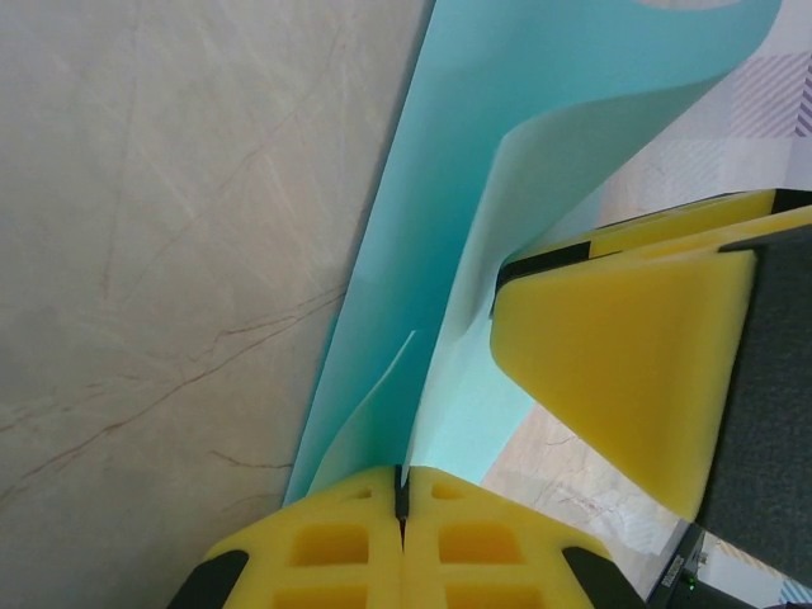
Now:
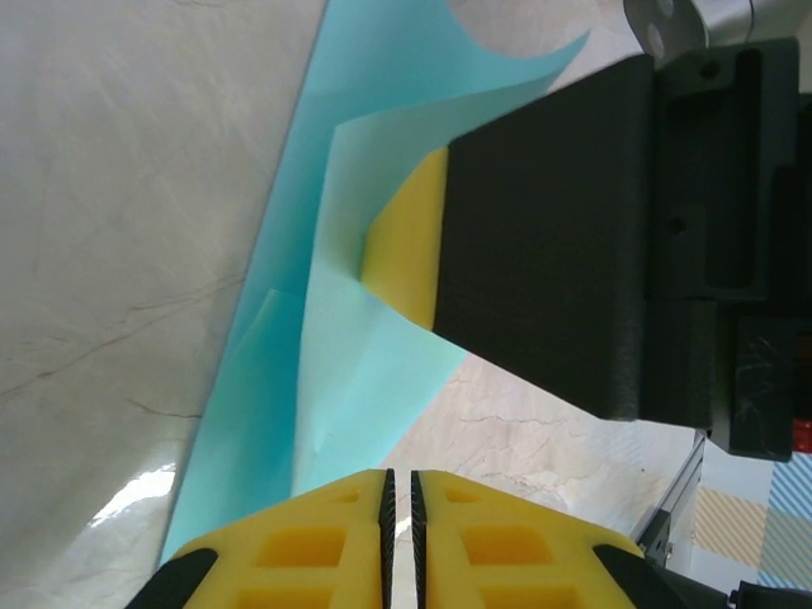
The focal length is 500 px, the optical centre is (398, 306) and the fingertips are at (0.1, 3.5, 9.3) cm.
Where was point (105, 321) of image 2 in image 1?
[190, 351]
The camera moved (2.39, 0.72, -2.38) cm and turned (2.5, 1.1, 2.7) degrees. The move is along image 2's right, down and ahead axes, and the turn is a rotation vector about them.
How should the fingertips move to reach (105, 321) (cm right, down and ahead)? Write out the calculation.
Same point in image 1: (190, 351)
Lens distortion: small
Without the rotation = (190, 351) rotated by (-2.5, -1.1, -2.7) degrees = (180, 384)
Parallax in x = 180 - 105 = 75 px
Pixels from centre = 180 - 398 = -218 px
Depth = (focal length * move right - pixels from centre * move ahead) / parallax = (500 * 2.39 - (-218) * (-2.38)) / 75 = (1195 - 518.84) / 75 = 676.16 / 75 = 9.0 cm
Right of the camera = (x - centre x) * depth / focal length = (105 - 398) * 9.0 / 500 = -5.3 cm
Down from the camera = (y - centre y) * depth / focal length = (321 - 306) * 9.0 / 500 = 0.3 cm
From the fingertips = (right, down, depth) - fingertips = (-5.3, 0.3, 9.0) - (0.1, 3.5, 9.3) = (-5.4, -3.2, -0.3) cm
Between the fingers? no
